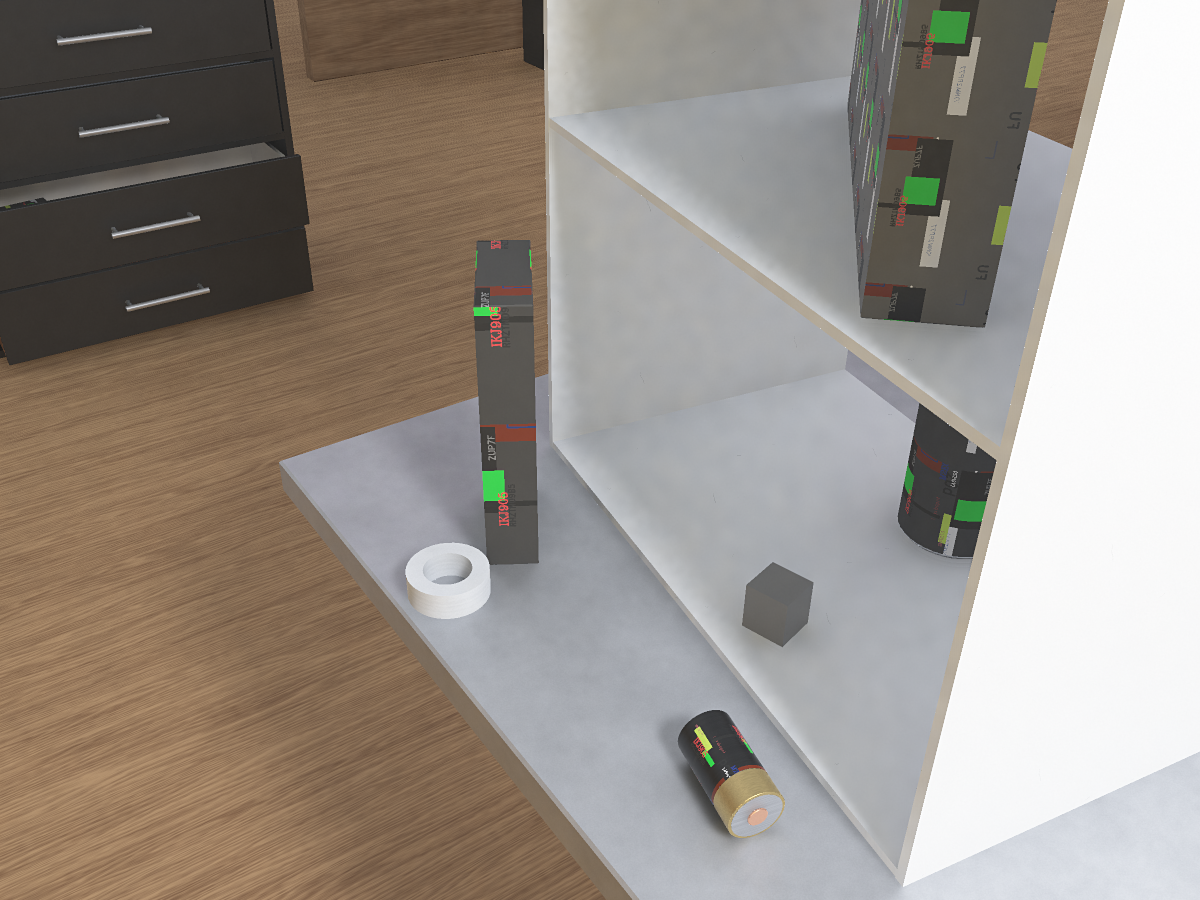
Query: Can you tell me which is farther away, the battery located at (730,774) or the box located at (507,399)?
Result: It's the box.
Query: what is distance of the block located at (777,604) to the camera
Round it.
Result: Somewhere near 70 centimeters.
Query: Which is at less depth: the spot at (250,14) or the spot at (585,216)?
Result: The closer one is the spot at (585,216).
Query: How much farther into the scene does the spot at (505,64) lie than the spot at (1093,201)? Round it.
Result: Estimated 353 centimeters.
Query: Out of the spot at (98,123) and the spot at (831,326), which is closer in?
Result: The spot at (831,326) is in front.
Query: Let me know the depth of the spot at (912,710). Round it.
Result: Around 68 centimeters.
